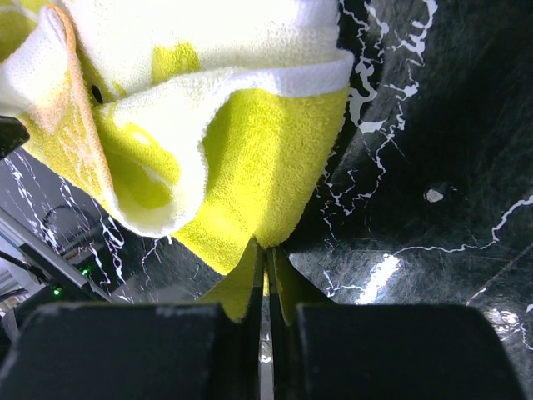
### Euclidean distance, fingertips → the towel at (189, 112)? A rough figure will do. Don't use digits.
seven centimetres

